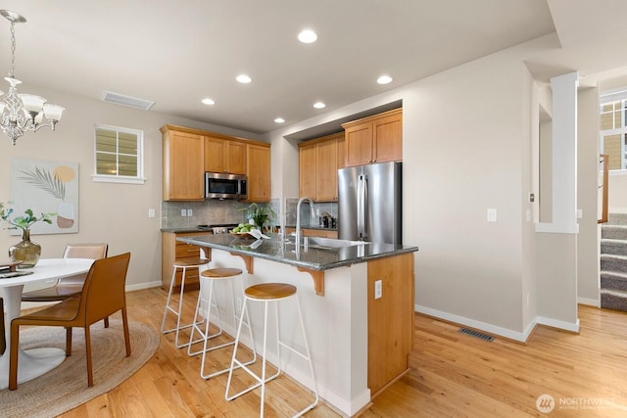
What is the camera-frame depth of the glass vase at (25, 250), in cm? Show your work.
Edge pixels: (29, 229), (10, 259)
Physical size across the view ≈ 27.7 cm
Size in the image = √((29 - 10)² + (259 - 229)²) = 36 px
Focal length ≈ 300 px
Distance = focal length × physical size / size in the image = 300 × 27.7 / 36 = 230.8 cm
